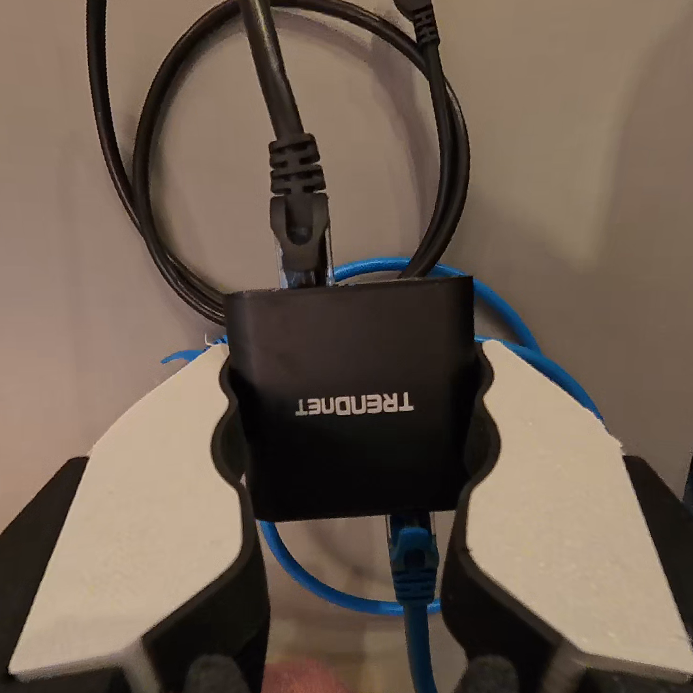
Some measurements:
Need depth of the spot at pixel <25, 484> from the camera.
0.230 meters.
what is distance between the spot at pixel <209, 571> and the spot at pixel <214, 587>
0.003 meters.
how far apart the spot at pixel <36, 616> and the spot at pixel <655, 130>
0.283 meters.
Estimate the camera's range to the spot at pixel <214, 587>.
0.066 meters.
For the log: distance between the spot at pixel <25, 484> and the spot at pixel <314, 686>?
0.165 meters.
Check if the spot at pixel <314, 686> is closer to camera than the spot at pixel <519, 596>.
No.
